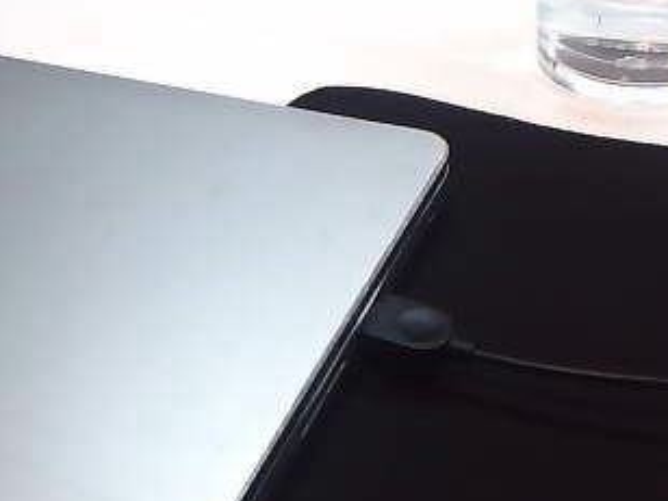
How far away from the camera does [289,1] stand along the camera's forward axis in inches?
15.78

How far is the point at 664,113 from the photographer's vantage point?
32.6cm

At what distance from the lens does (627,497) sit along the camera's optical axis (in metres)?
0.204

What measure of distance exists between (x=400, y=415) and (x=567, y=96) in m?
0.156

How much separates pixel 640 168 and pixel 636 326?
6.6 cm

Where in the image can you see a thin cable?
(634, 376)

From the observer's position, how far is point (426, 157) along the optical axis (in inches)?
10.53

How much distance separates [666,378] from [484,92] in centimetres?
14.4

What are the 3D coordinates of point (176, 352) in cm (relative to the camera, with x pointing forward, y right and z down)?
(21.7, -3.5, 2.3)

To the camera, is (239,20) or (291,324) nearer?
(291,324)

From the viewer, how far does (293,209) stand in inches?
9.99

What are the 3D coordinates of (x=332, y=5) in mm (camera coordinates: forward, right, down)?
(397, -1, -96)

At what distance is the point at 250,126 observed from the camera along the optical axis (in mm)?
283

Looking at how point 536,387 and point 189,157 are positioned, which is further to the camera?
point 189,157

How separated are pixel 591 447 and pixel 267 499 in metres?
0.070

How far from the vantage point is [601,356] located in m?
0.234

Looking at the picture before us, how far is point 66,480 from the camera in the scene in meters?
0.191

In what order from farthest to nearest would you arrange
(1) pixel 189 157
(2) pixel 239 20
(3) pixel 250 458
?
(2) pixel 239 20, (1) pixel 189 157, (3) pixel 250 458
